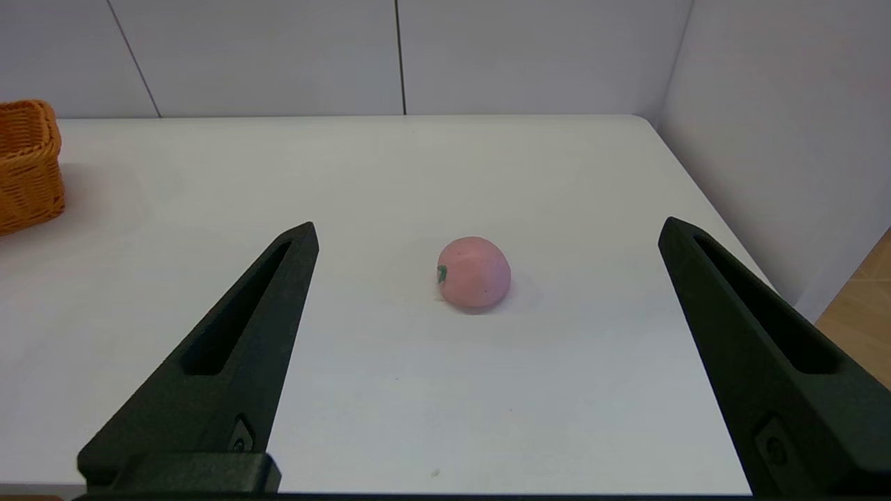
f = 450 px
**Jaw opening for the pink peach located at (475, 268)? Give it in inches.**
A gripper closing on the pink peach located at (475, 268) needs an opening of about 2.3in.

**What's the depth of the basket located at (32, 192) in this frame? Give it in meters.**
From where the picture was taken, the basket located at (32, 192) is about 0.467m away.

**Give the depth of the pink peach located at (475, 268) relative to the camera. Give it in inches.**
The pink peach located at (475, 268) sits 13.5in from the camera.

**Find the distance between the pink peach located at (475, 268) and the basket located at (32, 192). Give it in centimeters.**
The segment joining the pink peach located at (475, 268) and the basket located at (32, 192) has a length of 47.7cm.

